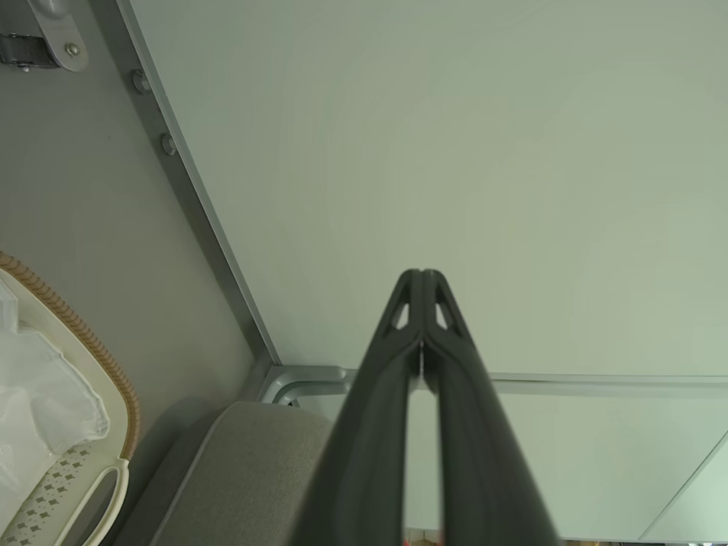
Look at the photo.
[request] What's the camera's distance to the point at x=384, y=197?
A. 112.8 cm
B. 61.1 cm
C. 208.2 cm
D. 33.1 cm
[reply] B. 61.1 cm
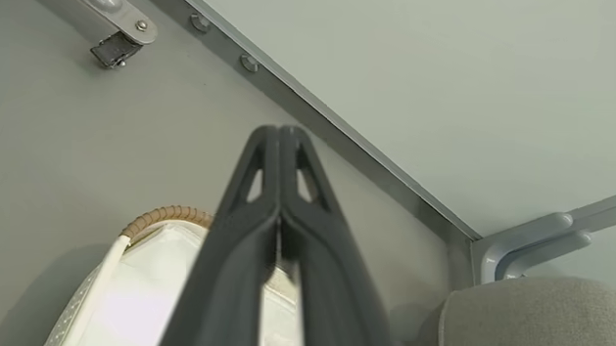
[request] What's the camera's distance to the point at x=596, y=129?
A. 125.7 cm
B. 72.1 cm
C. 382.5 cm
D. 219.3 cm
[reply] B. 72.1 cm
